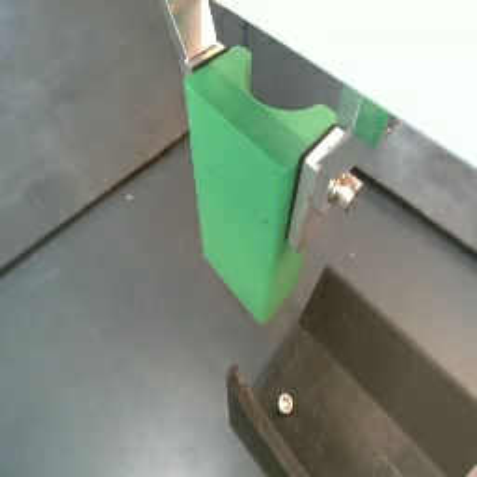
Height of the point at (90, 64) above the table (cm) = 7
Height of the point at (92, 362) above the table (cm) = 0
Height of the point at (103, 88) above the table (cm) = 6
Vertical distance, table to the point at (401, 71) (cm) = 19
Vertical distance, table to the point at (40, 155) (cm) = 5
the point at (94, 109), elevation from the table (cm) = 5
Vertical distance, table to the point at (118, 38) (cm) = 8
